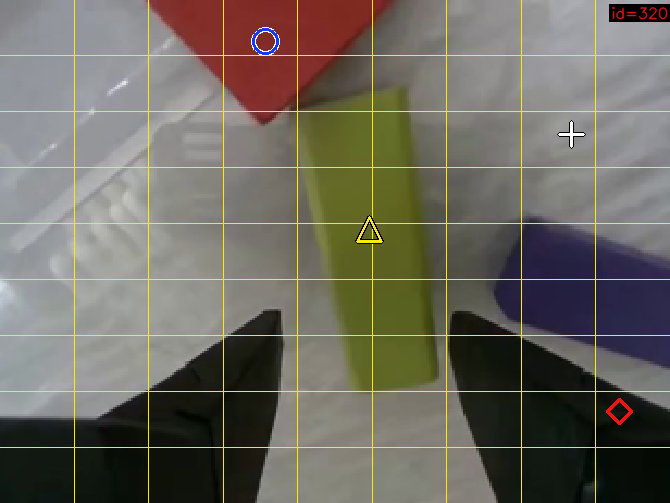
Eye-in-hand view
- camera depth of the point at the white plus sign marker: 4.4 inches
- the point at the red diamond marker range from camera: 2.5 inches
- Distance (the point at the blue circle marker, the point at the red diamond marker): 3.4 inches
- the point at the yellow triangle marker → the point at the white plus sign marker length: 2.2 inches
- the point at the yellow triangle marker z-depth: 4.2 inches
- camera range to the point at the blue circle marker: 3.5 inches
